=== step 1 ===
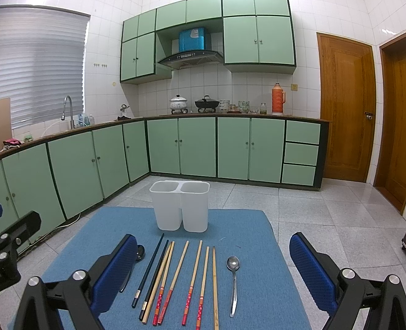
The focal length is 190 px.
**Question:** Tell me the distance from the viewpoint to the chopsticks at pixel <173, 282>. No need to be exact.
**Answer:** From the look of it, the chopsticks at pixel <173, 282> are 0.32 m from the camera.

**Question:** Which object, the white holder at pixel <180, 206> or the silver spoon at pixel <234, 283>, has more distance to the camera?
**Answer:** Of the pair the white holder at pixel <180, 206> and the silver spoon at pixel <234, 283>, the one farther out is the white holder.

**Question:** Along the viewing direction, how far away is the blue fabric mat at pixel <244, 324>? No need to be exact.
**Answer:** In this image, the depth of the blue fabric mat at pixel <244, 324> is roughly 0.22 m.

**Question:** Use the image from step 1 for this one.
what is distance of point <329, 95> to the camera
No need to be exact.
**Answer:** Relative to the camera, point <329, 95> sits at a depth of 1.93 m.

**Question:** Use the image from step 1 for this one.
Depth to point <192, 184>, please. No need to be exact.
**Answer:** Point <192, 184> has a depth from the camera of 0.51 m.

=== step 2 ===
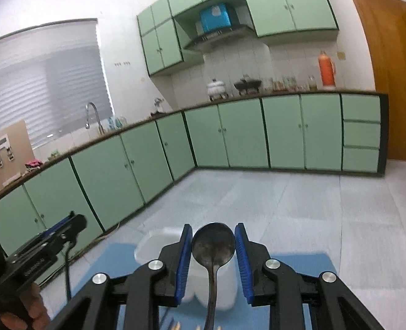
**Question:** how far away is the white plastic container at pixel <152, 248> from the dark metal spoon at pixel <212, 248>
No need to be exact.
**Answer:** Measured in 3D, the distance from the dark metal spoon at pixel <212, 248> to the white plastic container at pixel <152, 248> is 0.22 m.

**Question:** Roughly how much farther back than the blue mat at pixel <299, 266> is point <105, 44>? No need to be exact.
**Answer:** Subtracting the depth of the blue mat at pixel <299, 266> from that of point <105, 44> gives 1.48 m.

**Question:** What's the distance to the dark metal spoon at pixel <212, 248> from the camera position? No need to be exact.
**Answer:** Along the camera's viewing axis, the dark metal spoon at pixel <212, 248> is 0.11 m out.

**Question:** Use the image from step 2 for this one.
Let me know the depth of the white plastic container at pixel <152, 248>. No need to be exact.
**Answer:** The white plastic container at pixel <152, 248> appears at a camera distance of 0.29 m.

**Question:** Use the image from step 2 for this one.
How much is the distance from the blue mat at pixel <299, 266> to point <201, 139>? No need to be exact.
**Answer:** The real-world distance between the blue mat at pixel <299, 266> and point <201, 139> is approximately 1.97 m.

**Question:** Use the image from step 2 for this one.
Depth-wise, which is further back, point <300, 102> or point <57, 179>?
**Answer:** From the camera's viewpoint, the farther of point <300, 102> and point <57, 179> is point <300, 102>.

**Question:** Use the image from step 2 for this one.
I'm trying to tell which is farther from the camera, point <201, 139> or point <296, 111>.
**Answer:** From the camera's viewpoint, the farther of point <201, 139> and point <296, 111> is point <201, 139>.

